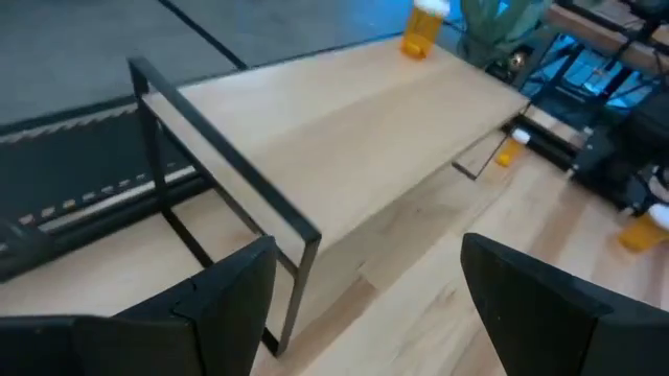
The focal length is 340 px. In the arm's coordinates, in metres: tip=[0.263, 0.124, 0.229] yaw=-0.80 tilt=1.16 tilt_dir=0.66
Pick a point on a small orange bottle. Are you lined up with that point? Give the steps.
Small orange bottle: pixel (414, 45)
Spot straight below the gripper: below the picture
Offset right in the picture ≈ 0.105 m
Offset up in the picture ≈ 0.381 m
Picture right, in the arm's axes = (cos(yaw), sin(yaw)) = (cos(-0.80), sin(-0.80)) = (0.697, -0.717)
Picture up, in the arm's axes = (-sin(yaw), cos(yaw)) = (0.717, 0.697)
Move = offset right * picture right + offset up * picture up = 0.105 * (0.697, -0.717) + 0.381 * (0.717, 0.697) = (0.346, 0.190) m
Goal = tip + move = (0.263, 0.124) + (0.346, 0.190) = (0.609, 0.314) m
Length of the move = sqrt(0.346^2 + 0.190^2) = 0.395 m
Lined up (within 0.02 m)? 0.395 >= 0.02, so no
